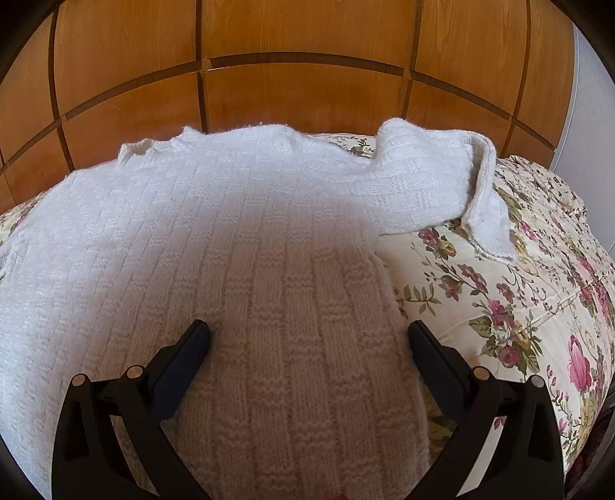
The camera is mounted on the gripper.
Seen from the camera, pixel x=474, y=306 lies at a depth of 124 mm.
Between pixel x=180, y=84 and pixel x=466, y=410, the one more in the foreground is pixel x=466, y=410.
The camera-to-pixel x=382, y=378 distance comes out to 87 mm.
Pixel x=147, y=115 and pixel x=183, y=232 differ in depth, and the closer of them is pixel x=183, y=232.
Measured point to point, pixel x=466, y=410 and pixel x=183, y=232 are 180 mm apart.
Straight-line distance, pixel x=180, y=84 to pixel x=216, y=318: 428 mm.
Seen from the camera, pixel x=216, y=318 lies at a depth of 105 mm.
